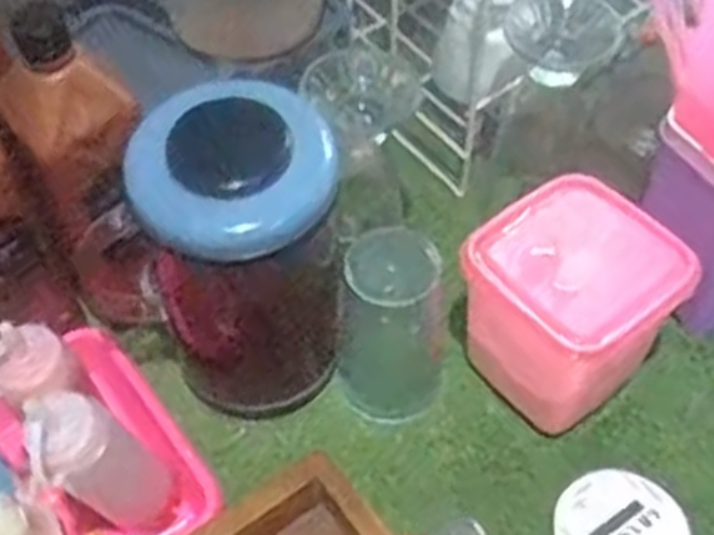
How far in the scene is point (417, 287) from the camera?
2.052ft

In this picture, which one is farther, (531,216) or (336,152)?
(531,216)

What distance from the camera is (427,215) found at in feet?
2.61

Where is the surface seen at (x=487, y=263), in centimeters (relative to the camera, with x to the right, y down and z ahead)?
(7.9, -0.2, 61.4)

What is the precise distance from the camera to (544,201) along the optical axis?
64.7 cm

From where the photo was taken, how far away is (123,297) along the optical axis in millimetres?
664

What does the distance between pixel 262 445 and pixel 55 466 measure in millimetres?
192

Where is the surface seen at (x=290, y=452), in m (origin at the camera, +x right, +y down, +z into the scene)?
(-0.046, 0.127, 0.686)

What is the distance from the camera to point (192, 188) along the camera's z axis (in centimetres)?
54.3

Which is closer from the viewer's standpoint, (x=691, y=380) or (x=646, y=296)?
(x=646, y=296)

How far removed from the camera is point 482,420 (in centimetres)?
69.7

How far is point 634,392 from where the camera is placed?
0.70 m

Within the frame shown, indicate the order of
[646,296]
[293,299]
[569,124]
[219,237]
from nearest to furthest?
[219,237]
[646,296]
[293,299]
[569,124]

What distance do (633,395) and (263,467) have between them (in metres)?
0.26

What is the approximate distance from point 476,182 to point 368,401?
0.21 m

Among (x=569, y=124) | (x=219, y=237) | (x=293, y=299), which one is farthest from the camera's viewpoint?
(x=569, y=124)

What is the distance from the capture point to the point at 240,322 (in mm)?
687

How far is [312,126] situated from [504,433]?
26.4 cm

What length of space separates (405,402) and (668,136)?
0.25 metres

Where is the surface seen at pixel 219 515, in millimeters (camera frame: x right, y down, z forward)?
(-85, 153, 619)

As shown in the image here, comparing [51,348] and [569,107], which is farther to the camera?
[569,107]

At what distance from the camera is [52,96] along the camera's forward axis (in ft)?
1.92

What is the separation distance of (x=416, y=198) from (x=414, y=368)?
15.2cm
